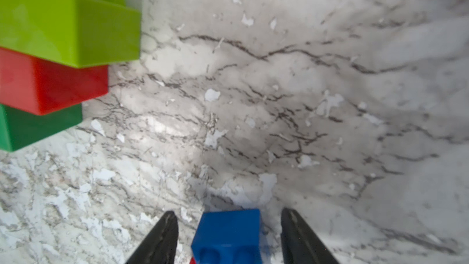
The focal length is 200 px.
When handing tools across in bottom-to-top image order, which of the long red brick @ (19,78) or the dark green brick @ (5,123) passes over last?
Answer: The long red brick.
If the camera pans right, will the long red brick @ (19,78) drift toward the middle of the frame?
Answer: No.
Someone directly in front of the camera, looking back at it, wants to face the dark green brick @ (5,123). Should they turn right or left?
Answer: Right.
